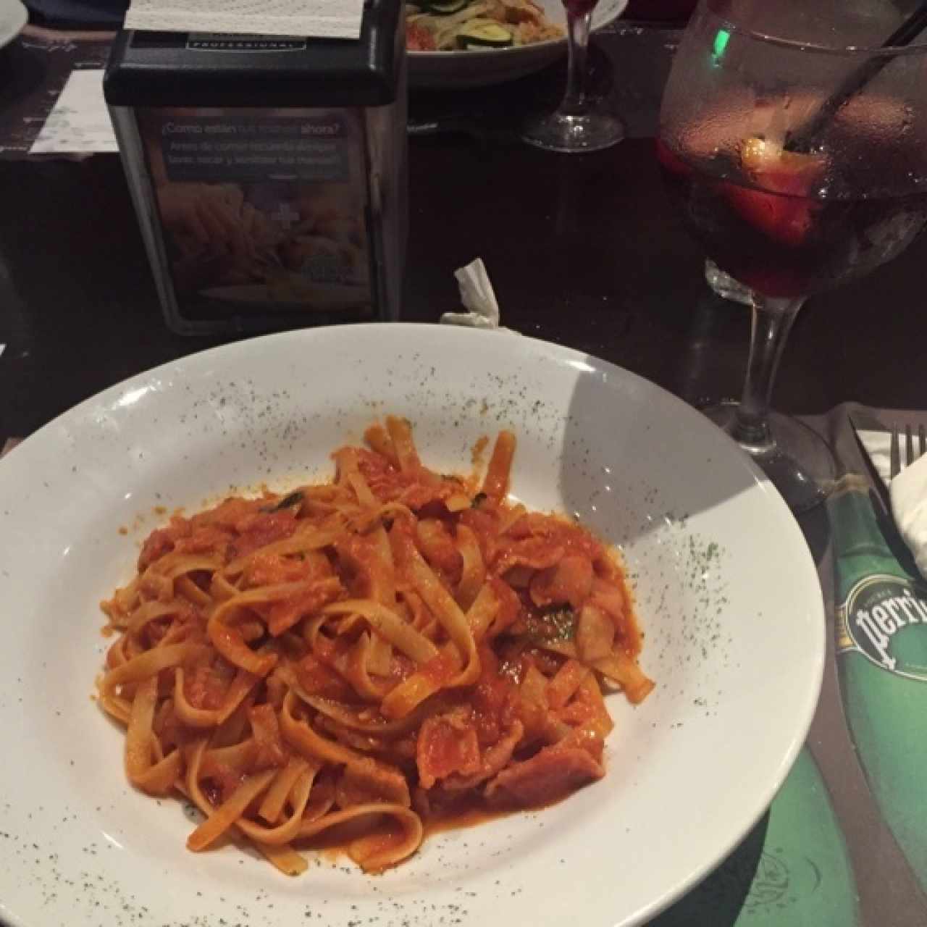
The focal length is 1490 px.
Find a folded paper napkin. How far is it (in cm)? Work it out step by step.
Position in the image: (476, 300)
Opposite edges: (472, 261), (479, 327)
Span in the image = √((479 - 472)² + (327 - 261)²) = 66 px
Real span ≈ 3.5 cm
Distance = focal length · real span / span in the image = 1490 · 3.5 / 66 = 79.0 cm
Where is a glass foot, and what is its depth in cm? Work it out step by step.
Position in the image: (788, 457)
Opposite edges: (720, 403), (828, 492)
Span in the image = √((828 - 720)² + (492 - 403)²) = 140 px
Real span ≈ 6.6 cm
Distance = focal length · real span / span in the image = 1490 · 6.6 / 140 = 70.2 cm
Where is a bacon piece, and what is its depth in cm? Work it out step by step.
Position in the image: (544, 777)
Opposite edges: (486, 794), (600, 764)
Span in the image = √((600 - 486)² + (794 - 764)²) = 118 px
Real span ≈ 4.6 cm
Distance = focal length · real span / span in the image = 1490 · 4.6 / 118 = 58.1 cm
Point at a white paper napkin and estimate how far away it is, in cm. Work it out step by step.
Position in the image: (78, 119)
Opposite edges: (60, 153), (102, 70)
Span in the image = √((102 - 60)² + (153 - 70)²) = 93 px
Real span ≈ 6.1 cm
Distance = focal length · real span / span in the image = 1490 · 6.1 / 93 = 97.7 cm
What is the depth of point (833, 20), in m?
0.67
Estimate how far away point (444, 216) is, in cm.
88.6
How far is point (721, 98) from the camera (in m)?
0.64
